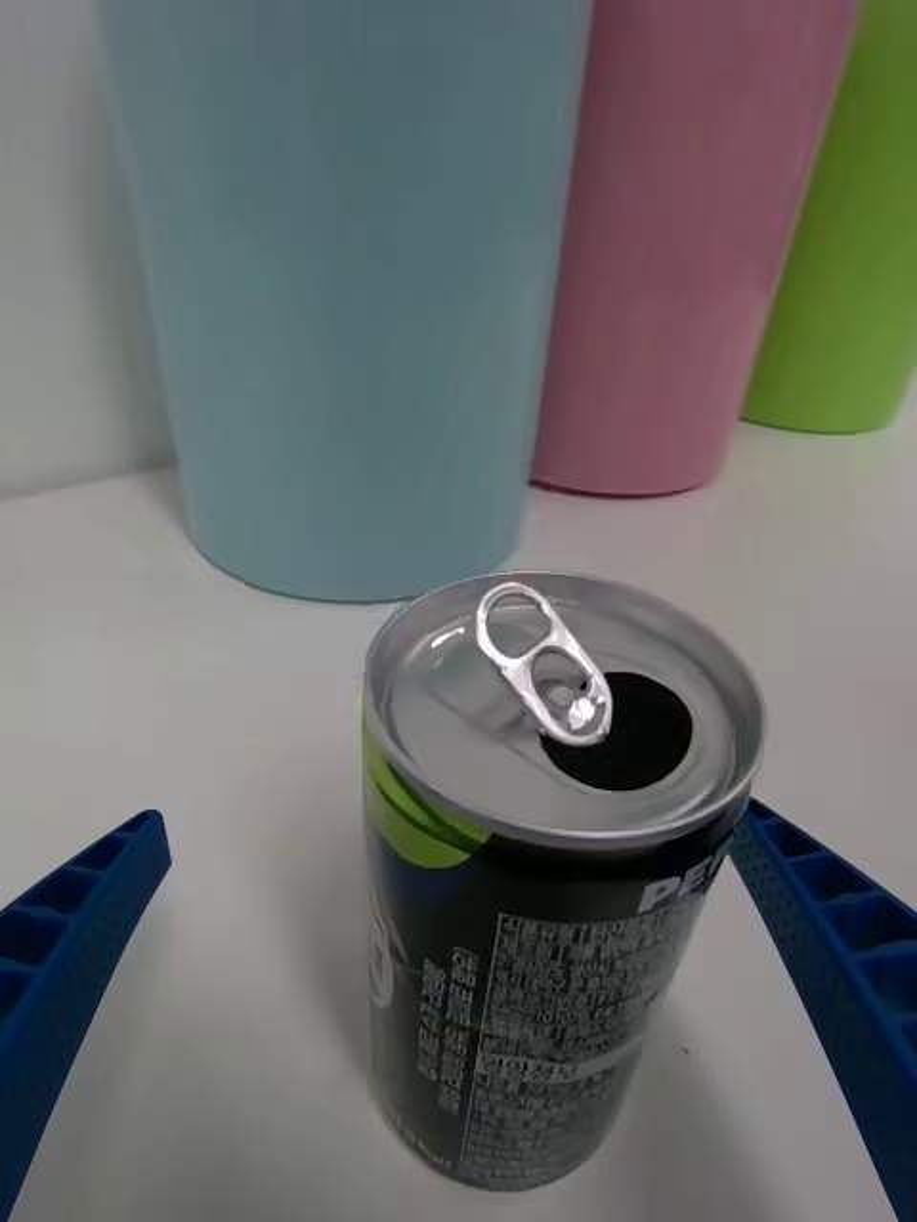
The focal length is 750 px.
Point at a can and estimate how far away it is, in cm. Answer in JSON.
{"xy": [553, 879], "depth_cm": 8.3}
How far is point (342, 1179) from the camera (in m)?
0.137
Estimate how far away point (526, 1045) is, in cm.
10.6
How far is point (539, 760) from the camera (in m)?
0.090
